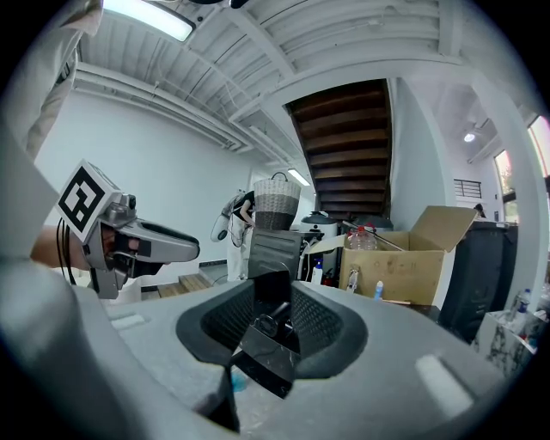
Prompt: Find the distance between the surface at [247, 284] and the camera.
[A] 0.7 ft
[B] 0.2 ft
[C] 0.3 ft
Response: [C] 0.3 ft

Prompt: Of the two, the surface at [303, 318] and the surface at [355, 186], which is closest to the camera?
[A] the surface at [355, 186]
[B] the surface at [303, 318]
Response: [B] the surface at [303, 318]

Prompt: the depth at the surface at [250, 172]?
[A] 20.1 ft
[B] 96.8 ft
[C] 9.2 ft
[D] 44.1 ft
Response: [C] 9.2 ft

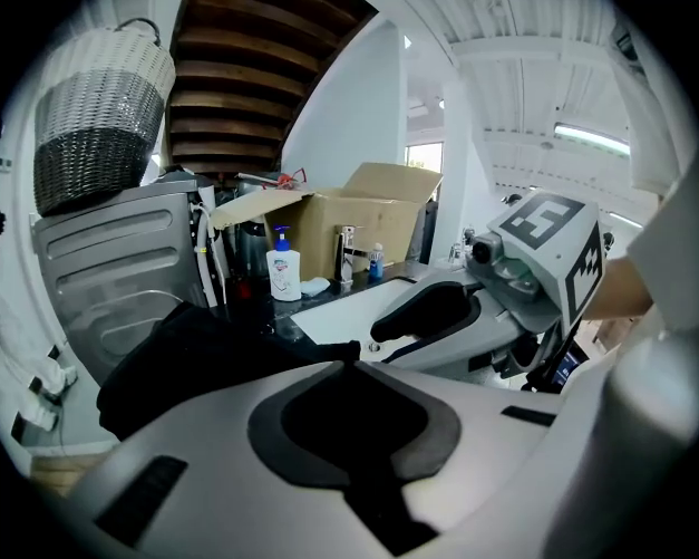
Prompt: Find the distance between the surface at [335, 296] and the camera.
[A] 0.4 ft
[B] 0.8 ft
[C] 1.4 ft
Response: [C] 1.4 ft

Prompt: Of the two, the surface at [389, 217] and the surface at [313, 131], which is closest to the camera?
[A] the surface at [389, 217]
[B] the surface at [313, 131]
Response: [A] the surface at [389, 217]

Prompt: the depth at the surface at [484, 354]?
Response: 0.3 ft

